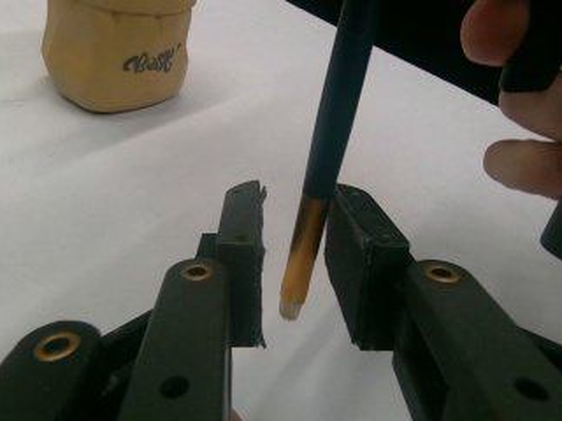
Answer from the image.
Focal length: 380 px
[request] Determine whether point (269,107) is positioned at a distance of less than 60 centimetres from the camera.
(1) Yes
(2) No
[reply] (1) Yes
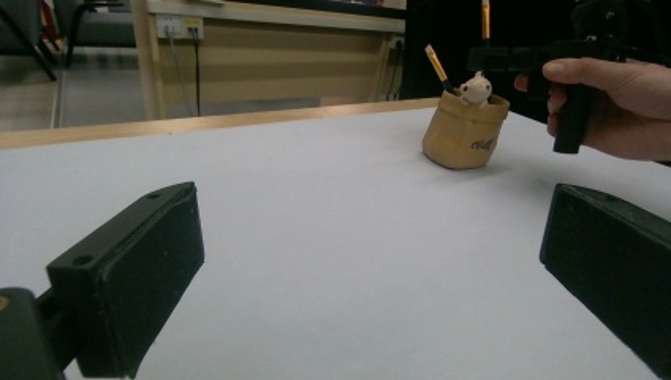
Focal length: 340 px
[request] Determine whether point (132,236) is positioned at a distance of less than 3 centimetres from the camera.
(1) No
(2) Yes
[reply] (1) No
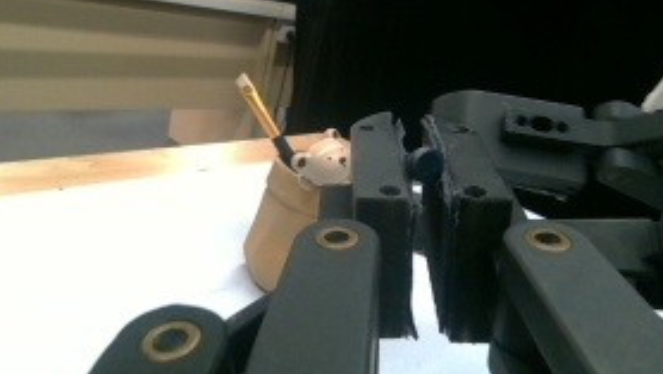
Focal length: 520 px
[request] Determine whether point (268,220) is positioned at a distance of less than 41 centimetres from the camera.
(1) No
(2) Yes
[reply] (2) Yes
